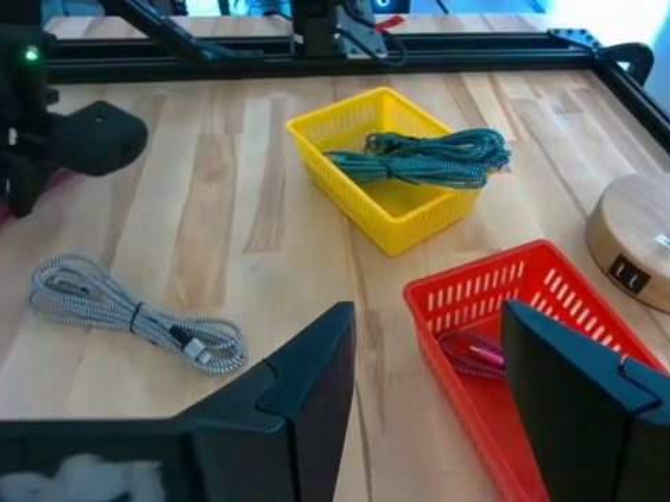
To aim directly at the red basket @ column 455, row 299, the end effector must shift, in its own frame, down.
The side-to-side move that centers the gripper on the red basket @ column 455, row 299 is 28mm to the right.
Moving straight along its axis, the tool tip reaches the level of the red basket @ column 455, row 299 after 171mm.
